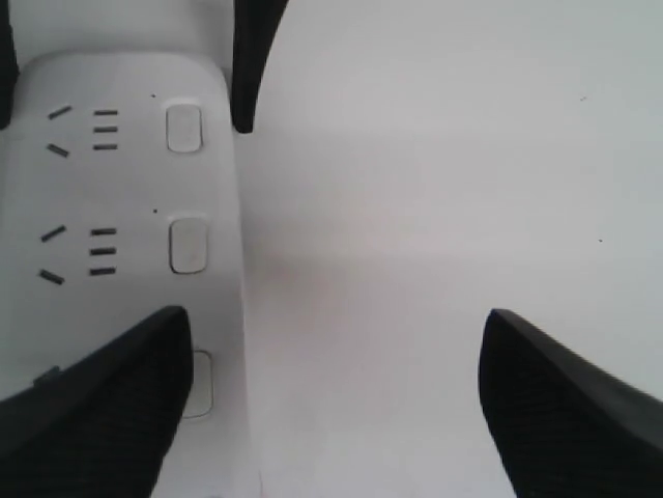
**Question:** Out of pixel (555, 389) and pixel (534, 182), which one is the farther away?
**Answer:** Pixel (534, 182)

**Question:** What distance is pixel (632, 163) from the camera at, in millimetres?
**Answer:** ~232 millimetres

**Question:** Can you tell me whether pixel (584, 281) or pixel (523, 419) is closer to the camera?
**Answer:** Pixel (523, 419)

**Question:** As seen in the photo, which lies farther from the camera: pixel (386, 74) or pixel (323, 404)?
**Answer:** Pixel (386, 74)

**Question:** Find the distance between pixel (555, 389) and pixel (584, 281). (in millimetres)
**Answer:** ~142 millimetres

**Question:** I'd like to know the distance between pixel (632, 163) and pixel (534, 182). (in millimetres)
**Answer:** ~50 millimetres

